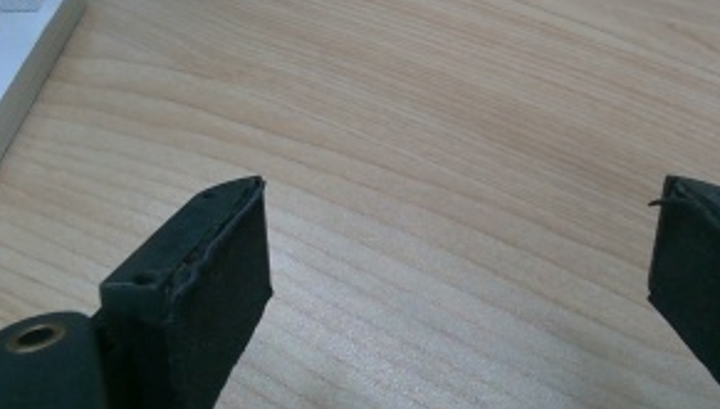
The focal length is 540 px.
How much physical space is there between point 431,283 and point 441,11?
0.11 meters

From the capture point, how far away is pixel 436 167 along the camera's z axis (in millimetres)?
155

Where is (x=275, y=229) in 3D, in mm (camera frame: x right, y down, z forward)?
(-22, 7, 150)

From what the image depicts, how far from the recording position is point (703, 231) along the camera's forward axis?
74 millimetres

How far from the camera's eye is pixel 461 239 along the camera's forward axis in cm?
14.1

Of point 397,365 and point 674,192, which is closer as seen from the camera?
point 674,192

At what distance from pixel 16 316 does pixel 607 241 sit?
0.15 metres

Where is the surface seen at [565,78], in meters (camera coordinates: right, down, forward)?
(0.067, -0.041, 0.168)

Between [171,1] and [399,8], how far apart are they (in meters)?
0.09

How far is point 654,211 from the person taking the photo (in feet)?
0.45

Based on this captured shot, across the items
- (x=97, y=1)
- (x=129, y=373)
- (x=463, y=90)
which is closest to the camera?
(x=129, y=373)

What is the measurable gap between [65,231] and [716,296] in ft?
0.52

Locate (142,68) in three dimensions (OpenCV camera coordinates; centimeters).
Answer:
(-7.6, -4.8, 19.4)

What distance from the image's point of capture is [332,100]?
17.5 centimetres

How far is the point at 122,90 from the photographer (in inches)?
7.42

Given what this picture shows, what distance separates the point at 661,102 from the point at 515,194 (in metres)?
0.06

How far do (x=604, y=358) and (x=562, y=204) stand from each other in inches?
1.66

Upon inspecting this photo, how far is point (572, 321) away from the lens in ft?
0.41

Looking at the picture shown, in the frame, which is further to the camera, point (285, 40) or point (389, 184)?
point (285, 40)

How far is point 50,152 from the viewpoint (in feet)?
0.58

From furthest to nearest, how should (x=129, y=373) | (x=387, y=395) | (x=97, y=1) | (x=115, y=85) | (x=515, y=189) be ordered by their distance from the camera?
1. (x=97, y=1)
2. (x=115, y=85)
3. (x=515, y=189)
4. (x=387, y=395)
5. (x=129, y=373)

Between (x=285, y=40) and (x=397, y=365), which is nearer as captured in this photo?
(x=397, y=365)

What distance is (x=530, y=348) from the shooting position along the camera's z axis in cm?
12.3
